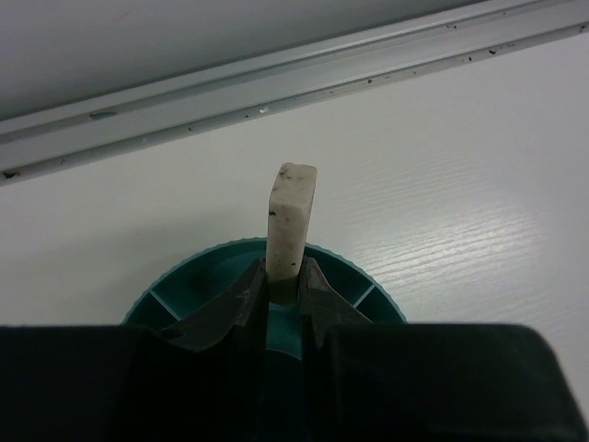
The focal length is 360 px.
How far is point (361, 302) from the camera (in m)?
0.17
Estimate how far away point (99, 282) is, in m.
0.26
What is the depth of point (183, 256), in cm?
26.1
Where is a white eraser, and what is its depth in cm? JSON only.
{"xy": [292, 207], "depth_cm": 10.2}
